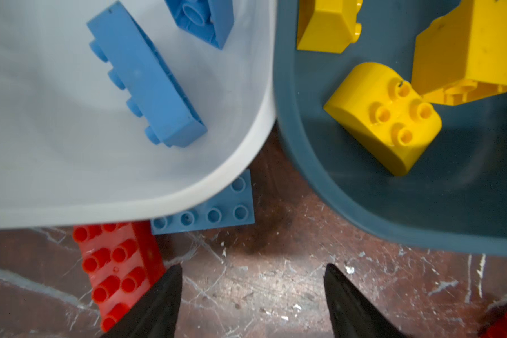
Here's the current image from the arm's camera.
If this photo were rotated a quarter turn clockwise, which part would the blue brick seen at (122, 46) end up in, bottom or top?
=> Top
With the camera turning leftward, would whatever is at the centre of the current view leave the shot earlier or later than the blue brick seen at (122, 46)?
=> Earlier
